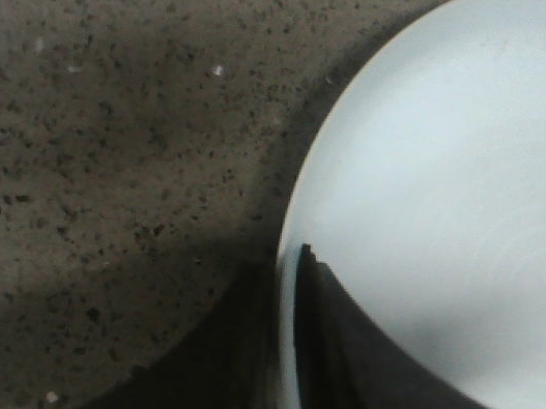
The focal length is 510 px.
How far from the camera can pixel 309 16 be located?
0.146 metres

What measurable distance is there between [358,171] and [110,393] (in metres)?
0.098

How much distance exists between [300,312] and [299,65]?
0.232 ft

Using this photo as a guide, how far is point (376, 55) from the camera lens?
14.3cm

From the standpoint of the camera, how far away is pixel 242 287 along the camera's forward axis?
0.106m

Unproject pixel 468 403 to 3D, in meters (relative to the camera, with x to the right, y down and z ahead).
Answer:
(0.026, 0.026, 0.068)

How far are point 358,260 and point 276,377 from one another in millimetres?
39

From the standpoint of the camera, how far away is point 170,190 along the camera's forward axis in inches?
5.29

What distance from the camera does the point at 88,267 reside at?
12.9 centimetres

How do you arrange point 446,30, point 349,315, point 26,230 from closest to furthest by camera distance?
point 349,315
point 26,230
point 446,30

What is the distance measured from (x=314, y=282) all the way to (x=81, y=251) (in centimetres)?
6.0

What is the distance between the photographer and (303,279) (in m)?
0.118

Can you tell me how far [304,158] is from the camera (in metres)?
0.144

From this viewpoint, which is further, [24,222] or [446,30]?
[446,30]

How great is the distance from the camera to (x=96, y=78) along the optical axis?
0.435 ft

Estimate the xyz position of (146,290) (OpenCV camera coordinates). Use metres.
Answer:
(-0.032, 0.022, 0.131)

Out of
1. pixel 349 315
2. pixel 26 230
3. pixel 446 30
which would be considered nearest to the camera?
pixel 349 315

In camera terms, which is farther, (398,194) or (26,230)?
(398,194)

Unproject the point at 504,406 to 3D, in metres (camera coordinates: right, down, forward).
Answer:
(0.069, 0.060, 0.154)

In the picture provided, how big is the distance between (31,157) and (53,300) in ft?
0.116

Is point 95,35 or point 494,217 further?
point 494,217

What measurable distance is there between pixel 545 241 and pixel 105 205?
13.4 cm

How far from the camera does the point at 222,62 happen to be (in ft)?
0.460
